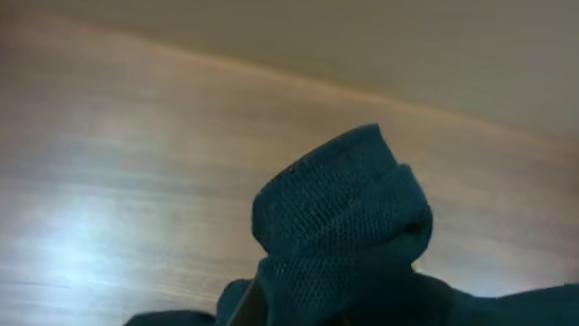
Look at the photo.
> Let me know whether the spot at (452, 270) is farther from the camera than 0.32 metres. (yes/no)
Yes
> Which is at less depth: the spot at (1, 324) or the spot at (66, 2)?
spot at (1, 324)
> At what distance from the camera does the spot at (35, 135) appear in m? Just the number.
0.460
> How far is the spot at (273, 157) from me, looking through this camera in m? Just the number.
0.514
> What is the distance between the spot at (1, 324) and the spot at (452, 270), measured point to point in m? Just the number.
0.556
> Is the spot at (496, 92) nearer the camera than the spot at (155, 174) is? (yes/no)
No
